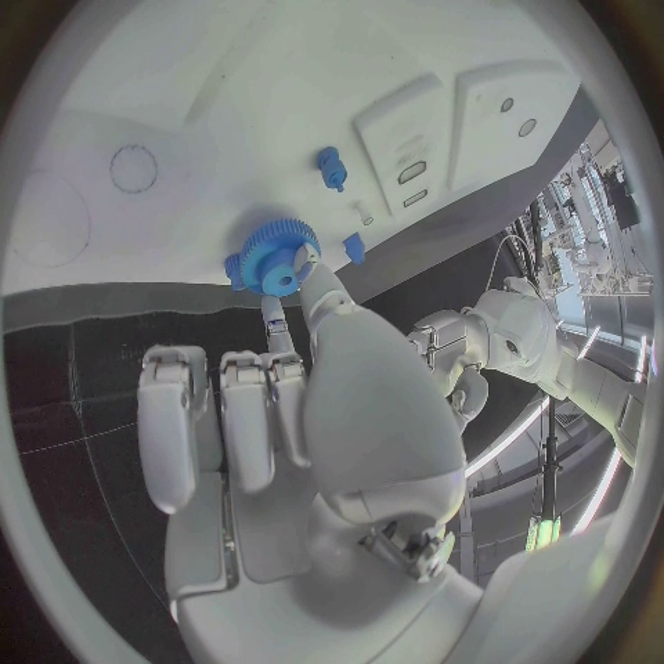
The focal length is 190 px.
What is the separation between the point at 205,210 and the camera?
0.089m

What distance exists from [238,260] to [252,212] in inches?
1.67

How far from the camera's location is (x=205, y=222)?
0.317ft

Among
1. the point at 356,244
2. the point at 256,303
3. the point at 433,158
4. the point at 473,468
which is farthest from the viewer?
the point at 473,468

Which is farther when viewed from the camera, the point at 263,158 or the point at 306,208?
the point at 306,208

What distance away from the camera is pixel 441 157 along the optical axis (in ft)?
0.336

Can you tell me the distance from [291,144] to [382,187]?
0.078 m

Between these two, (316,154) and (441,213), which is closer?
(316,154)

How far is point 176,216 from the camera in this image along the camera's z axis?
0.080m

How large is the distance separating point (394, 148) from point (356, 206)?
0.204ft

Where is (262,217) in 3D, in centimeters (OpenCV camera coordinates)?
(-4.5, -6.5, 12.0)

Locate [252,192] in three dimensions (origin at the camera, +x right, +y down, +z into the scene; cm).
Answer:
(-4.4, -6.7, 9.6)

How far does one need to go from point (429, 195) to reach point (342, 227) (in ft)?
0.301

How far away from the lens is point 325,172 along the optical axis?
9.1 centimetres

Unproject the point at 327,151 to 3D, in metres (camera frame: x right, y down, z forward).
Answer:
(0.001, -0.082, 0.087)

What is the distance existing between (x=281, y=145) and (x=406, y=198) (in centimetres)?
11.9

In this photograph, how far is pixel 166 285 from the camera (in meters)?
0.127

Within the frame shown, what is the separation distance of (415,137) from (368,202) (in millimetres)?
67

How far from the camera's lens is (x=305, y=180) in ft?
0.341

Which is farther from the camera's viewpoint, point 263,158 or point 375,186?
point 375,186

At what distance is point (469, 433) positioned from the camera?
888 millimetres

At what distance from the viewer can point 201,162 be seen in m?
0.063

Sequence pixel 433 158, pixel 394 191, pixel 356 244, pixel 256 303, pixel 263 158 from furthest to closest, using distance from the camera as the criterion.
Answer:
pixel 256 303 > pixel 356 244 > pixel 394 191 > pixel 433 158 > pixel 263 158
